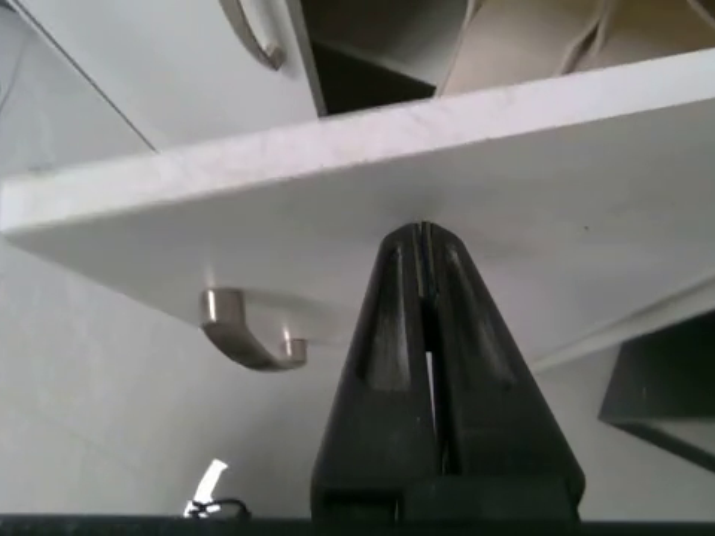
[INFO] camera-to-pixel column 203, row 355 distance: 0.814 m
[INFO] pixel column 300, row 463 observed depth: 0.761 m
[INFO] depth to pixel column 297, row 439: 0.767 m
